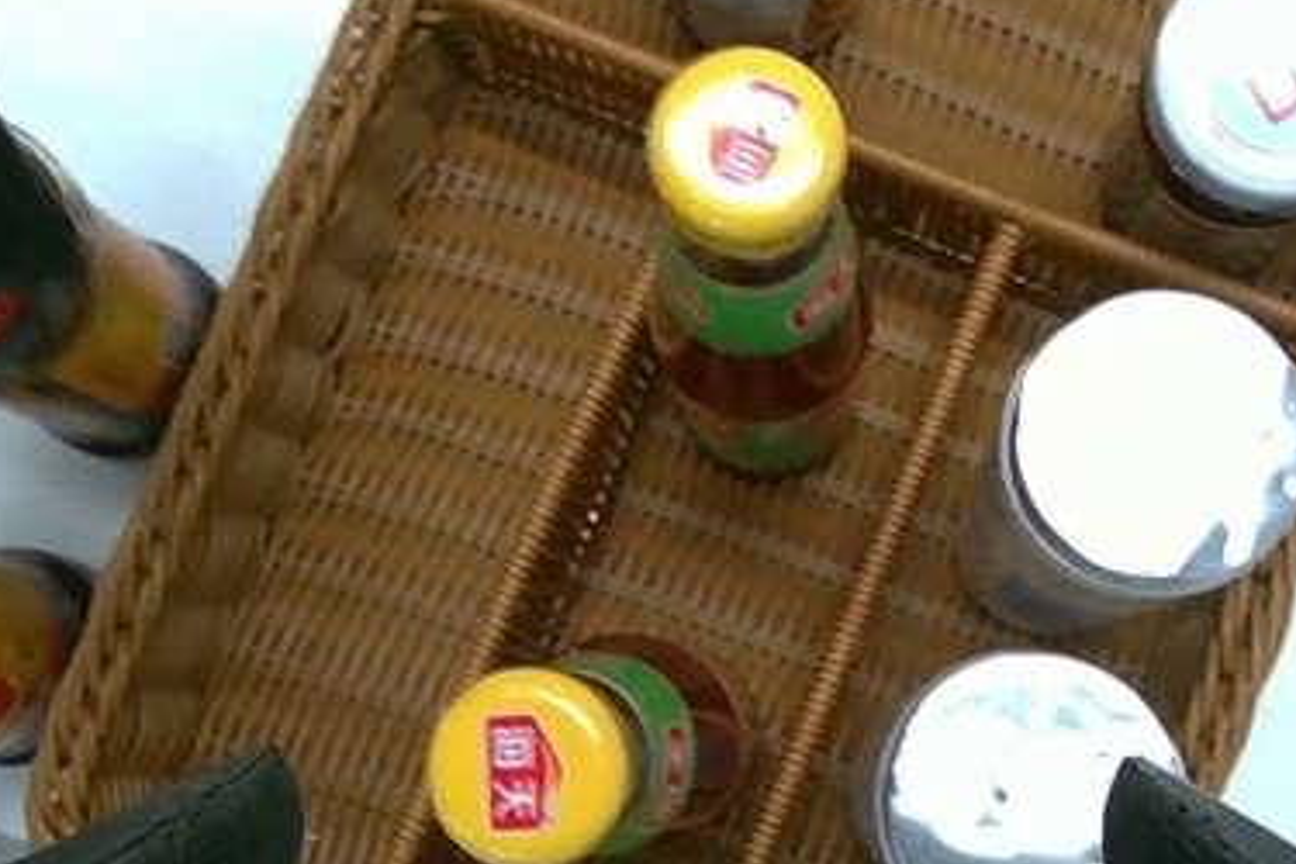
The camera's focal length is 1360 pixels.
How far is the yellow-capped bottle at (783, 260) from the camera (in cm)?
27.6
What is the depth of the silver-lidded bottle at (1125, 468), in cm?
25.9
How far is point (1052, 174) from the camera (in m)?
0.41
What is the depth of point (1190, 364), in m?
0.26
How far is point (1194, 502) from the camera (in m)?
0.26
